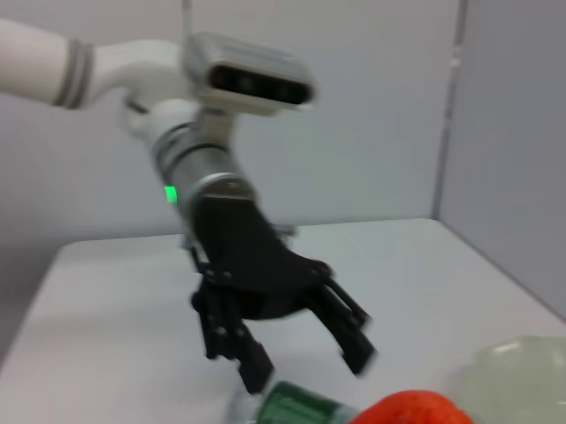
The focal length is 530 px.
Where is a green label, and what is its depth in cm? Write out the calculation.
Location: (289, 405)
Edge pixels: (264, 402), (336, 402)
Size in pixels = 336 − 264 = 72 px
Actual size ≈ 5.3 cm
Distance = focal length × actual size ÷ size in pixels = 530 × 5.3 ÷ 72 = 39.0 cm
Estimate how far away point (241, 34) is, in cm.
75.8
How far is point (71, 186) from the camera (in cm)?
78.7
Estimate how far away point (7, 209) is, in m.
0.781
